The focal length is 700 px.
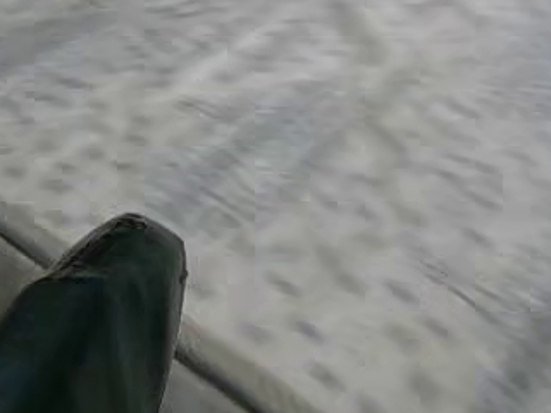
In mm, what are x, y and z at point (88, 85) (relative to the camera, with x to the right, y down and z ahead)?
(-84, -55, 337)

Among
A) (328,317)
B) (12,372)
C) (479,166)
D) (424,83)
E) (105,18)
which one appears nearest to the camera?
(12,372)

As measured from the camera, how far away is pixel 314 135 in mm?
283

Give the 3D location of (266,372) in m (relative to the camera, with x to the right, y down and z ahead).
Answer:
(-0.002, 0.048, 0.205)

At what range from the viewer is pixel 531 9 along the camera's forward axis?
0.337m

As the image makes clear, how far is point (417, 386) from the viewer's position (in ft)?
0.630

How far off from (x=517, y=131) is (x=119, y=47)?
0.200 meters

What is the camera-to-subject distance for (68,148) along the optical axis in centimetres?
30.1

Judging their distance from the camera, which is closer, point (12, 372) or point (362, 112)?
point (12, 372)

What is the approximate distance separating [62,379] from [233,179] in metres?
0.206

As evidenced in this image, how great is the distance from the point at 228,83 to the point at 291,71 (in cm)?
2.9

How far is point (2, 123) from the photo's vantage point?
0.323m

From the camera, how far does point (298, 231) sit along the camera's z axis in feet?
0.799

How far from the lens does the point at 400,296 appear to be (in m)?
0.215

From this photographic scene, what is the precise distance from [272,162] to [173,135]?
0.159 ft

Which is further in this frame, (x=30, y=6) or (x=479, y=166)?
(x=30, y=6)

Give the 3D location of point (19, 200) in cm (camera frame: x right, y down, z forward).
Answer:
(-9.6, -0.2, 28.1)

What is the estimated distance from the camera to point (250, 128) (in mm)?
293

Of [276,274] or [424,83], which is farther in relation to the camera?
[424,83]

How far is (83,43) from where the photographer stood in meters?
0.368

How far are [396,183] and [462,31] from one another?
115 millimetres

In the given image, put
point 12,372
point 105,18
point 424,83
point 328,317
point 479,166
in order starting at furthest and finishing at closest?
point 105,18, point 424,83, point 479,166, point 328,317, point 12,372
